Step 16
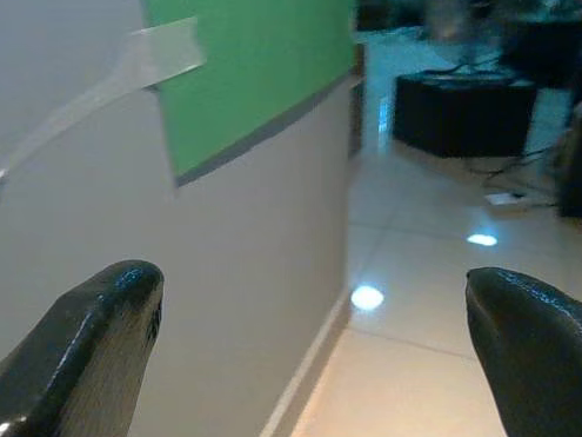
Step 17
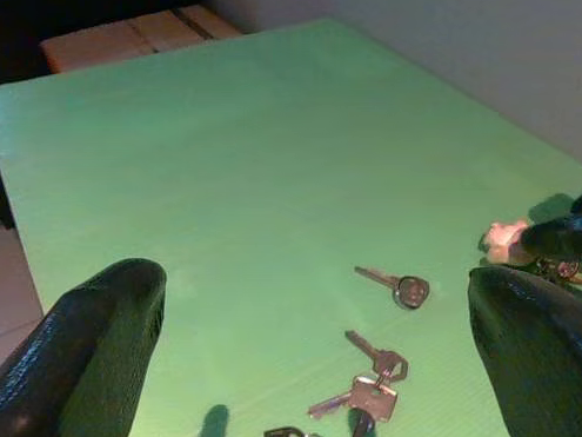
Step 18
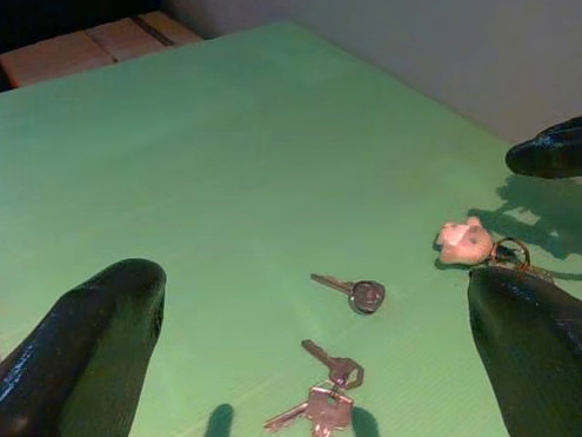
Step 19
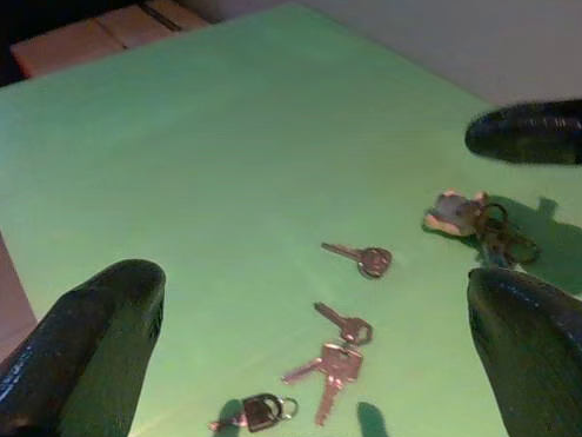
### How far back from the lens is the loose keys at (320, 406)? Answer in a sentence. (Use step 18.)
The range from the camera to the loose keys at (320, 406) is 10.9 in.

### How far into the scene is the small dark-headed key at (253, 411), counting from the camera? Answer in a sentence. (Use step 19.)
The depth of the small dark-headed key at (253, 411) is 10.7 in.

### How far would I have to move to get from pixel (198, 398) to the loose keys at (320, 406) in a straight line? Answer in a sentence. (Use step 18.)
Measured point to point, pixel (198, 398) and the loose keys at (320, 406) are 2.9 in apart.

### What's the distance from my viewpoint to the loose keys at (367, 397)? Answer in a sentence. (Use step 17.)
The loose keys at (367, 397) has a depth from the camera of 10.8 in.

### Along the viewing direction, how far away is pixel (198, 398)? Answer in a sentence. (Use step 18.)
The range from the camera to pixel (198, 398) is 10.8 in.

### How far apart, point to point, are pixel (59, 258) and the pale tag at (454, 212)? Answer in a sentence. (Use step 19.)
Pixel (59, 258) and the pale tag at (454, 212) are 11.9 in apart.

